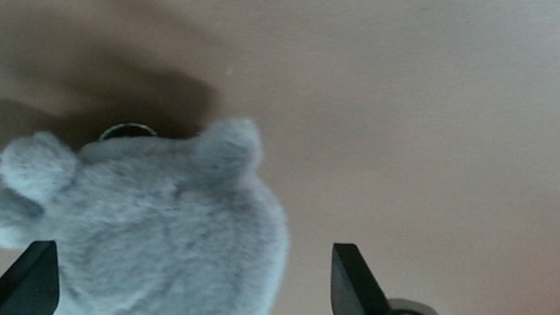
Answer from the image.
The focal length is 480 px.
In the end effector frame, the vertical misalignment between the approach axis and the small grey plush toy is 2 cm up.
